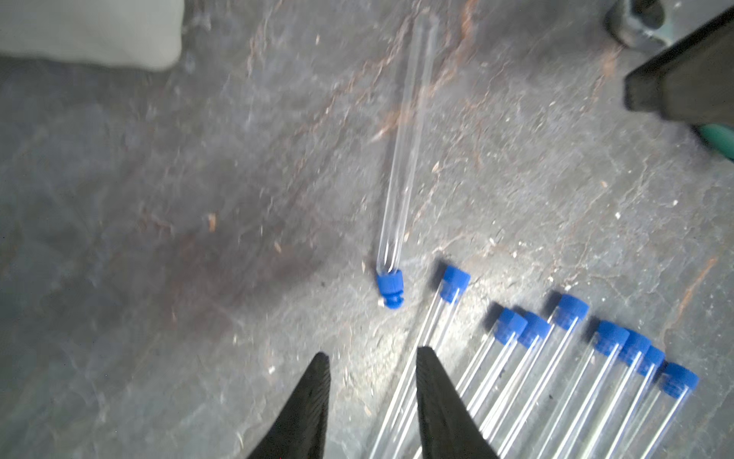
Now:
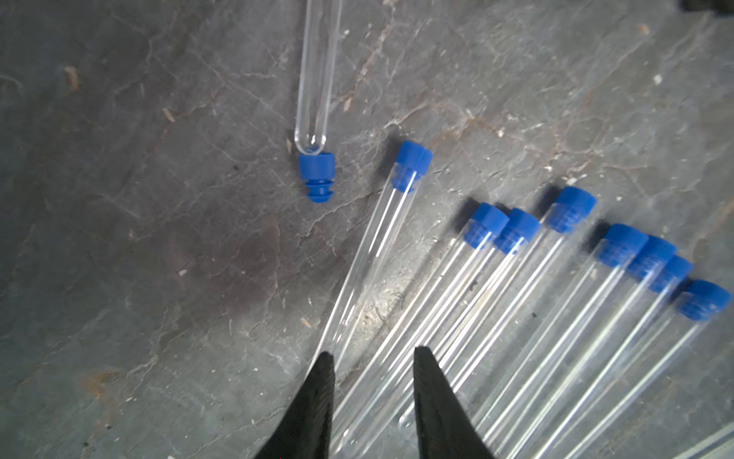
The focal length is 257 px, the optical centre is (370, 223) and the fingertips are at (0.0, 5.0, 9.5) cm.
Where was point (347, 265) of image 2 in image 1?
[404, 361]
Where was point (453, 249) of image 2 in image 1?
[486, 344]
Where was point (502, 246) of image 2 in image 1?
[524, 342]
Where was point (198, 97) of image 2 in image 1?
[300, 234]
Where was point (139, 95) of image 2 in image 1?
[258, 233]
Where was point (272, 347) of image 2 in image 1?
[338, 435]
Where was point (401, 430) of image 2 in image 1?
out of view
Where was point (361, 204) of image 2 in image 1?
[415, 309]
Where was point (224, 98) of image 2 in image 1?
[319, 235]
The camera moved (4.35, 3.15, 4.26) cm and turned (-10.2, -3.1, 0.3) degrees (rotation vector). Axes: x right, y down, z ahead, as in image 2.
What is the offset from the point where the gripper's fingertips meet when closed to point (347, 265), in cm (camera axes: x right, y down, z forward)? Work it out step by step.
In image 1: (404, 361)
Lens distortion: small
Corrected for the turn = (404, 361) rotated by (10.2, 3.1, -0.3) degrees = (416, 307)
Disparity in x = 416 - 347 = 69 px
Pixels from centre = 416 - 370 = 46 px
Depth = (focal length * move right - pixels from centre * move ahead) / disparity = (257 * 4.35 - 46 * 4.26) / 69 = (1117.95 - 195.96) / 69 = 921.99 / 69 = 13.4 cm
Right of the camera = (x - centre x) * depth / focal length = (347 - 370) * 13.4 / 257 = -1.2 cm
Down from the camera = (y - centre y) * depth / focal length = (265 - 223) * 13.4 / 257 = 2.2 cm
Offset = (right, down, depth) - fingertips = (-1.2, 2.2, 13.4) - (0.0, 5.0, 9.5) = (-1.2, -2.8, 3.9) cm
Between the fingers? no
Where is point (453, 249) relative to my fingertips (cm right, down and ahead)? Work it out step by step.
In image 1: (486, 344)
Lens distortion: small, but non-square pixels can throw off triangulation
Estimated depth ~ 13.9 cm
Right of the camera = (x - centre x) * depth / focal length = (453 - 370) * 13.9 / 257 = 4.5 cm
Down from the camera = (y - centre y) * depth / focal length = (249 - 223) * 13.9 / 257 = 1.4 cm
Offset = (right, down, depth) - fingertips = (4.5, 1.4, 13.9) - (0.0, 5.0, 9.5) = (4.5, -3.6, 4.4) cm
Between the fingers? no
